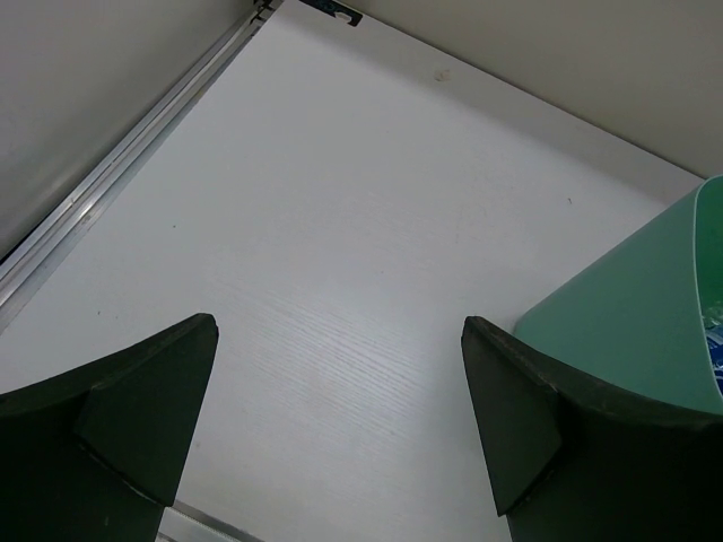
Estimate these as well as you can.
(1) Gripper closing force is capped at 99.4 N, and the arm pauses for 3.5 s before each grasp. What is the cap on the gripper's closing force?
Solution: The closing force is capped at 99.4 N.
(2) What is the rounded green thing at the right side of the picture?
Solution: It is an open green container, like a bin, with something inside it.
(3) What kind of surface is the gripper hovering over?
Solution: It is over a plain, mostly empty white surface with a few small marks.
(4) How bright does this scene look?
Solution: Rather dim, with soft shadows
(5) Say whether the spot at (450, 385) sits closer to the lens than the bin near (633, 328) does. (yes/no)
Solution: No.
